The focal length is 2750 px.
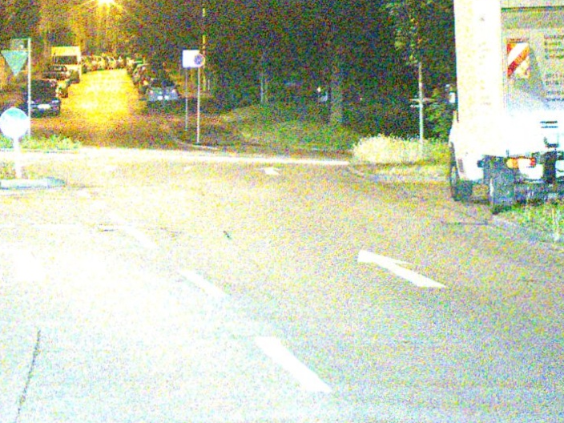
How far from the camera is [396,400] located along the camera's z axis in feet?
44.7

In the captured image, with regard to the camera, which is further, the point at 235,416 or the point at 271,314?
the point at 271,314

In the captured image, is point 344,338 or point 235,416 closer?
point 235,416

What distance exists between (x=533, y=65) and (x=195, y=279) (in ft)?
35.5

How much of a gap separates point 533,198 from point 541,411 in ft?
65.2

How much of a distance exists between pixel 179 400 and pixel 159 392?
397 mm

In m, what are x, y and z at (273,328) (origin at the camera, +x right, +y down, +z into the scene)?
(-0.05, 0.74, 17.61)

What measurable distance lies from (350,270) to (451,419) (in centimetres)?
1032

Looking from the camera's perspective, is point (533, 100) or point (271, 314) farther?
point (533, 100)

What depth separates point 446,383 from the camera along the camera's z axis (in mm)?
14599

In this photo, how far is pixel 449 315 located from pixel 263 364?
3690mm

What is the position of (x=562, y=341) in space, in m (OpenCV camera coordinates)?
(1.74, 0.80, 17.22)

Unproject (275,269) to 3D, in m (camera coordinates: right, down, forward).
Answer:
(-0.05, 0.49, 23.38)

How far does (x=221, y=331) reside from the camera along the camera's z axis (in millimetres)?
17386

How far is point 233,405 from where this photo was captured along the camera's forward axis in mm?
13400

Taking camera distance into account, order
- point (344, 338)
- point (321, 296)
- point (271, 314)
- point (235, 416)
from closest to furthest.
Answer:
point (235, 416) < point (344, 338) < point (271, 314) < point (321, 296)

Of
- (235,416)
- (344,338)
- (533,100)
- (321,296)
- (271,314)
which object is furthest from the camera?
(533,100)

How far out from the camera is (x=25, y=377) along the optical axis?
47.6 feet

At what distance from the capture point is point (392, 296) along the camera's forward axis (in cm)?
2030

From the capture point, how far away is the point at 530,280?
890 inches

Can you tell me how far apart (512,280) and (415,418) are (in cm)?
974

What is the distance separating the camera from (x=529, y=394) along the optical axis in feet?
46.5

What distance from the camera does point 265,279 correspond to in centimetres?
2185
